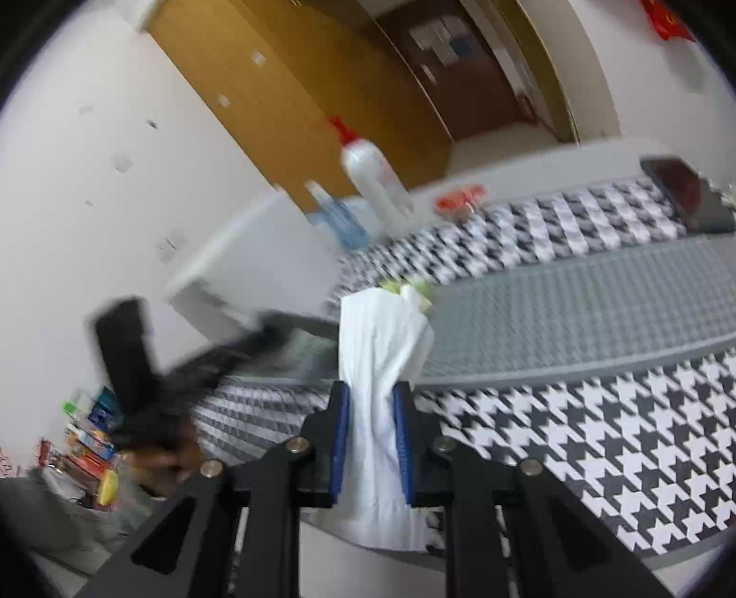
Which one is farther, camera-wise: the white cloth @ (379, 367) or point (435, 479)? white cloth @ (379, 367)
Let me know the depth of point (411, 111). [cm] 227.2
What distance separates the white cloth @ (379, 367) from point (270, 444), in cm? 20.2
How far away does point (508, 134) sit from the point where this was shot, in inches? 106.2
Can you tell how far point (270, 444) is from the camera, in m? 0.254
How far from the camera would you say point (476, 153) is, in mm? 2710
